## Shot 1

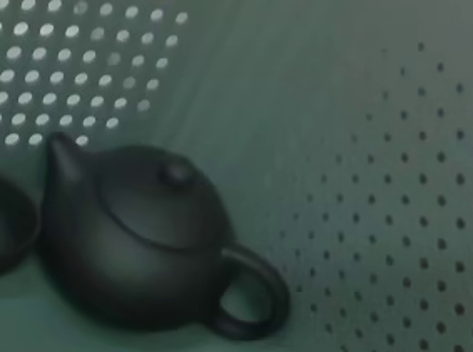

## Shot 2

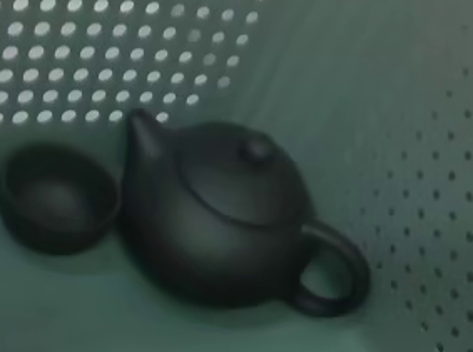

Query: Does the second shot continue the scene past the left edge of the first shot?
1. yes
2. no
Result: 1
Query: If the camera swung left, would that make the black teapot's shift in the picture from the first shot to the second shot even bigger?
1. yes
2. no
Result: 1
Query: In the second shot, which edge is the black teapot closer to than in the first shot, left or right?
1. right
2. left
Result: 1
